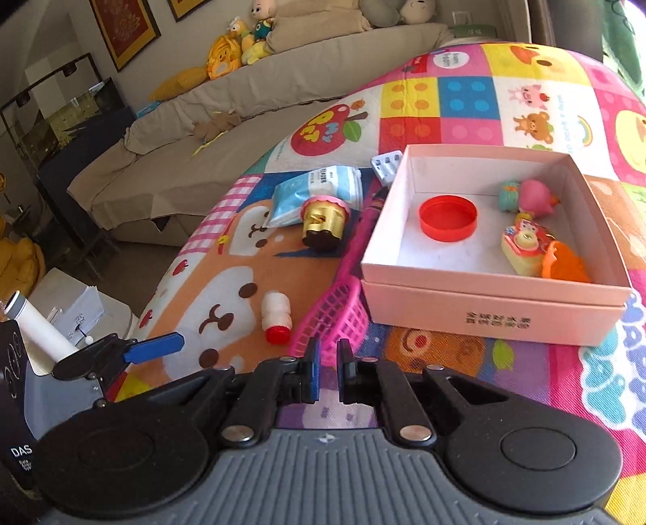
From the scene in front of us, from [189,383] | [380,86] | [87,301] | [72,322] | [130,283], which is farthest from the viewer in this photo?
[130,283]

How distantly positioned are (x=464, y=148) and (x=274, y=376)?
31.9 centimetres

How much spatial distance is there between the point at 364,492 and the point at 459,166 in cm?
34.7

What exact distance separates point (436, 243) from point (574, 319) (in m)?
0.162

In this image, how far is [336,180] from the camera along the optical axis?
35.8 centimetres

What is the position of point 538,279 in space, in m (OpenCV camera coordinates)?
(0.131, 0.004, 0.153)

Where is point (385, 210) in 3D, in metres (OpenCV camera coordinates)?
(0.048, -0.051, 0.240)

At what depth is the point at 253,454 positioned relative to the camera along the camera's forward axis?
0.049 m

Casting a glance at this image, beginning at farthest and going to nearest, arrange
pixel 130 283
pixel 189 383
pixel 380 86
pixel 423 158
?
pixel 130 283 > pixel 380 86 > pixel 423 158 > pixel 189 383

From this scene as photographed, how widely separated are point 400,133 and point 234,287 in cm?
34.1

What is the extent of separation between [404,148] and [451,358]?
34.0 centimetres

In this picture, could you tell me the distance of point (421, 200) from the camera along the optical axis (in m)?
0.344

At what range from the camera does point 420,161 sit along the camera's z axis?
32.6cm

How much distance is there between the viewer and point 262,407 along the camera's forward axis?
2.59 inches

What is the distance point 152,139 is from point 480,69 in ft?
6.968

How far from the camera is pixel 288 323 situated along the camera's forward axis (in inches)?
10.41

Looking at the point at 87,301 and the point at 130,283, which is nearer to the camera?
the point at 87,301

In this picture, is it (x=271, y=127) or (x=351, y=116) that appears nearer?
(x=351, y=116)

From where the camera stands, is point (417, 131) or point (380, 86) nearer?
point (417, 131)

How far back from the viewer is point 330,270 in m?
0.312

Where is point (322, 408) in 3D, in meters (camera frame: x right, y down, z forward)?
(-0.003, 0.101, 0.210)

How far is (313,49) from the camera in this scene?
1.020 meters

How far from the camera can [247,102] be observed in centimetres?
131.3
